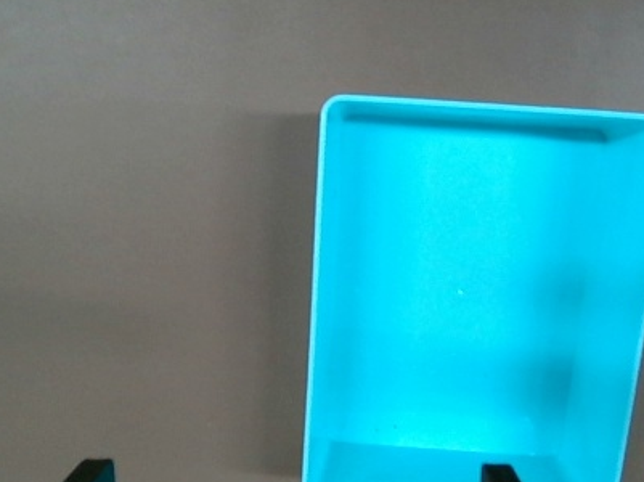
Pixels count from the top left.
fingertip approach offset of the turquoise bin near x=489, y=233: 14.8 inches
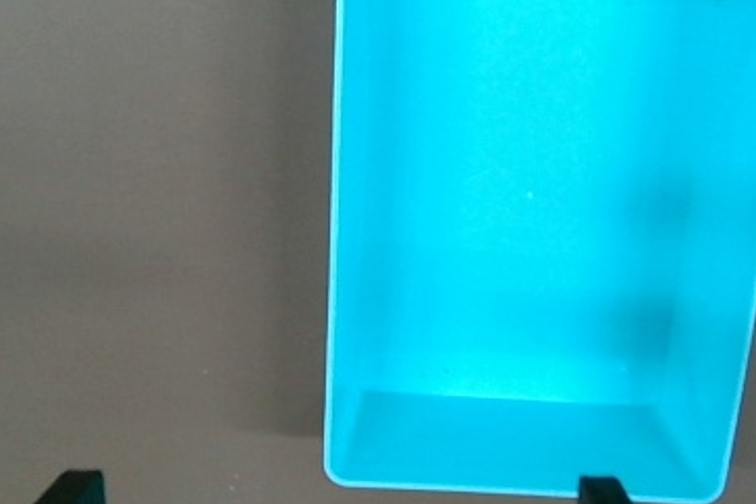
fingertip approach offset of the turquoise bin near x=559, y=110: 14.5 inches
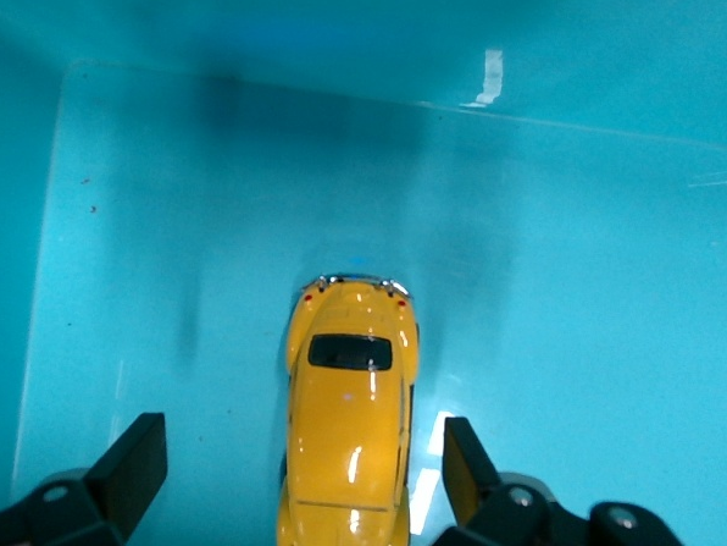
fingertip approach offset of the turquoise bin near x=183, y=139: 1.3 inches
